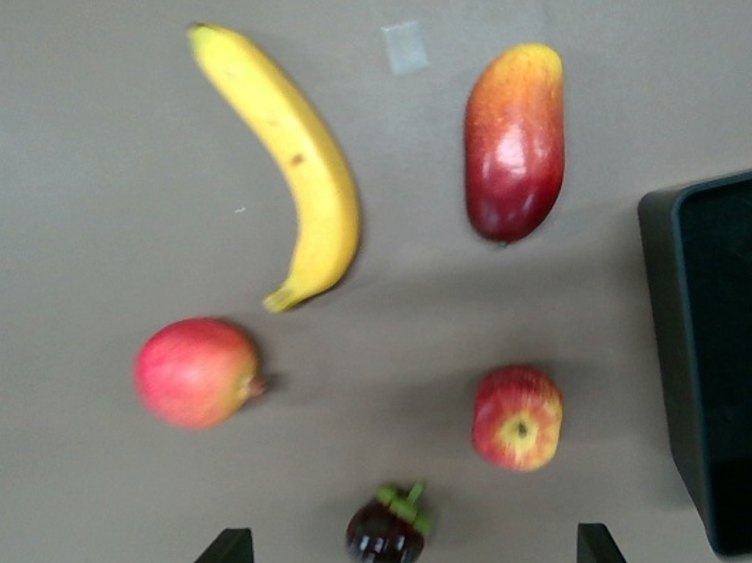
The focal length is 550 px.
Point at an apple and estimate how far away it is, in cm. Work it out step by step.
Location: (516, 418)
Opposite edges: (512, 470), (523, 366)
Size in the image = √((523 - 512)² + (470 - 366)²) = 105 px
True size ≈ 7.3 cm
Distance = focal length × true size / size in the image = 550 × 7.3 / 105 = 38.2 cm
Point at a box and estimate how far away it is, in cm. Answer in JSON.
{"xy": [673, 354], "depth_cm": 35.6}
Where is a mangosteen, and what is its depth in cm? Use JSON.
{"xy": [385, 532], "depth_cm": 41.2}
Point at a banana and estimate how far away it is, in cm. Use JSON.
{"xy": [288, 163], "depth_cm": 35.2}
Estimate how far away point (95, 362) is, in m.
0.433
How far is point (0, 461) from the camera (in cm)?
46.2
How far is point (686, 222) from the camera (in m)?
0.386
